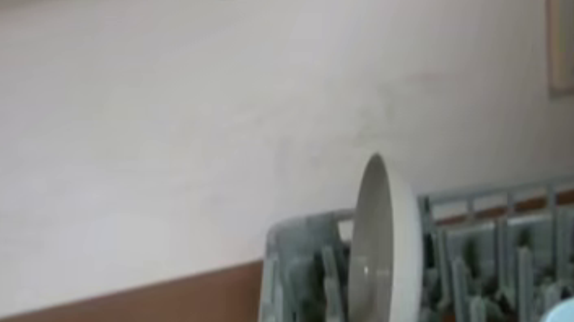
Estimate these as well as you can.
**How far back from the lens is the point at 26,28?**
It's 0.56 m away.

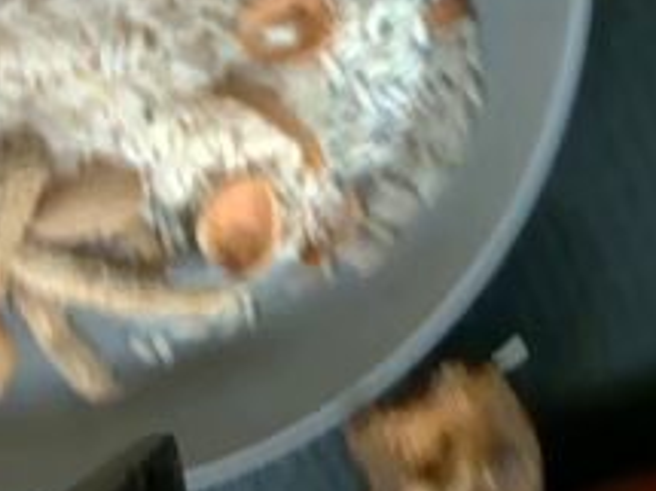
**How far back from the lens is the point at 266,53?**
It's 0.16 m away.

